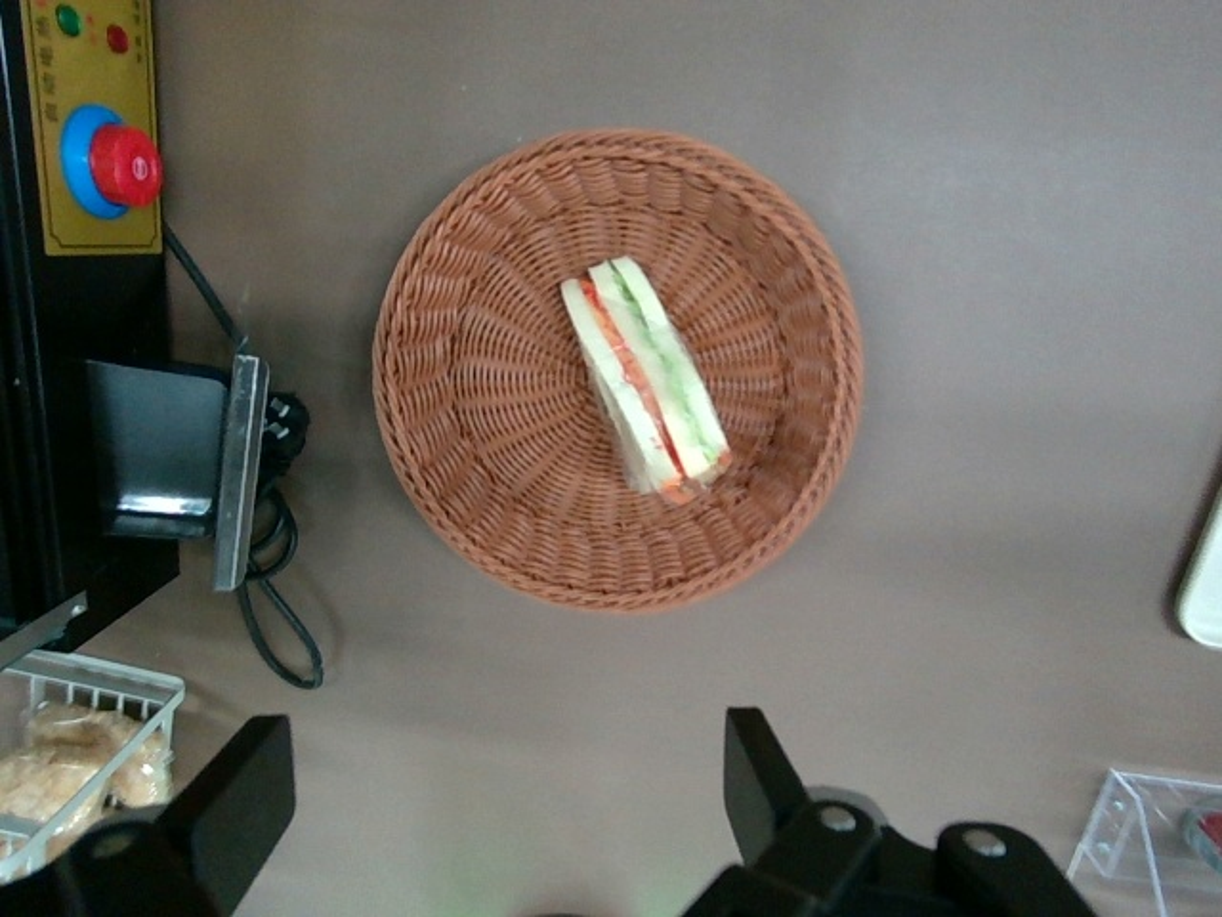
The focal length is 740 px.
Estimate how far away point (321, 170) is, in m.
0.47
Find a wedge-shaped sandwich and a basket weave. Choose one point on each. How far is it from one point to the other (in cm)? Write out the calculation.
Wedge-shaped sandwich: pixel (646, 381), depth ≈ 40.3 cm
Basket weave: pixel (493, 428), depth ≈ 49.8 cm
Gap across the image ≈ 10.1 cm
Depth gap = 49.8 - 40.3 = 9.5 cm
Distance = sqrt(gap across the image^2 + depth gap^2) = sqrt(10.1^2 + 9.5^2) = 13.9 cm
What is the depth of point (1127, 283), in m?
0.47
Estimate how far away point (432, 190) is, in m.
0.47
